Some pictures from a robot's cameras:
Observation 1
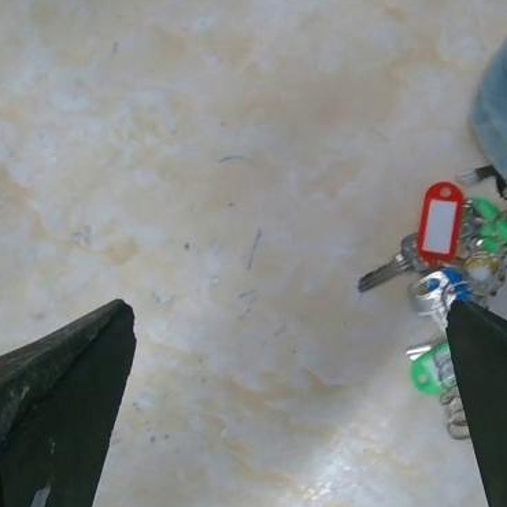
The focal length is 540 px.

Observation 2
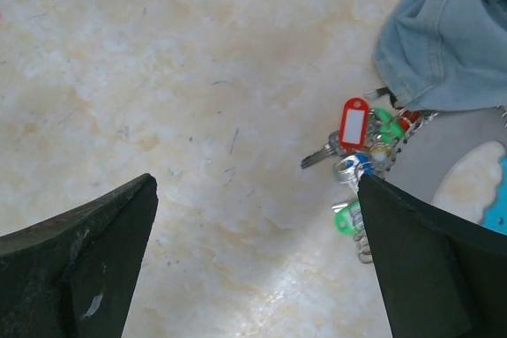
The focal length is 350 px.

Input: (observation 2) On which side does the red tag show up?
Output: right
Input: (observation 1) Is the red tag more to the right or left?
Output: right
